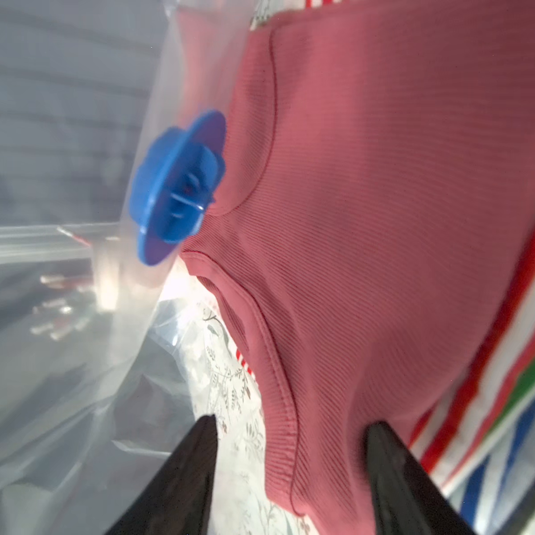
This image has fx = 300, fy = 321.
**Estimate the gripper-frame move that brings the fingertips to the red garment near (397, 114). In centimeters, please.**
3.2 to the right; 8.5 up; 4.3 forward

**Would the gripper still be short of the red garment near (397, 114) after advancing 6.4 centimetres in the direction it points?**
nope

